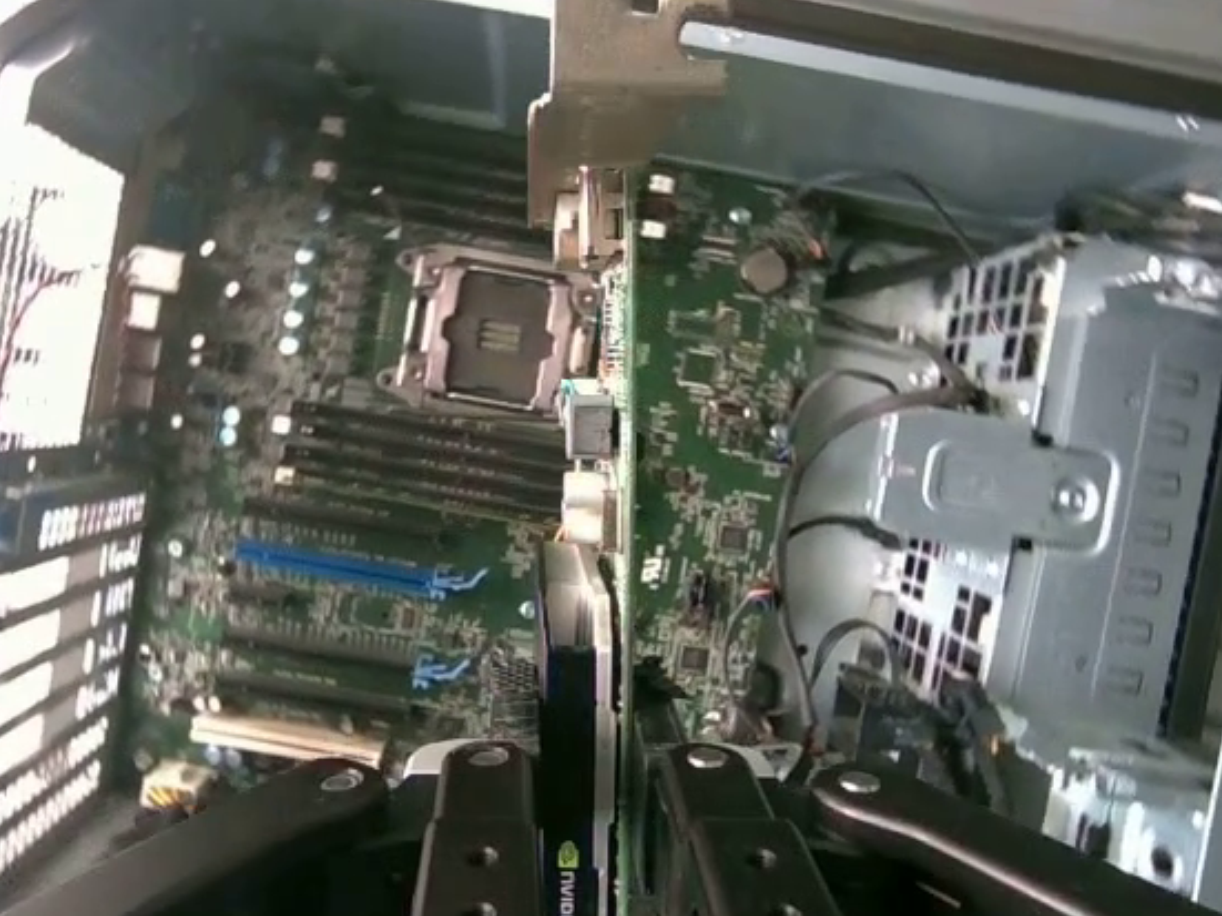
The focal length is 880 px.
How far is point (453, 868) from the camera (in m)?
0.081
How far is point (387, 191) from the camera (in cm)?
39.7
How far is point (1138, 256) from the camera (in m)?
0.319
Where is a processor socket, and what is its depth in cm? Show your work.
Location: (502, 327)
Endpoints: (478, 404), (503, 253)
Span in pixels = sqrt((503 - 478)^2 + (404 - 253)^2) = 153 px
Actual span ≈ 7.0 cm
Distance from the camera = focal length * actual span / span in pixels = 880 * 7.0 / 153 = 40.3 cm
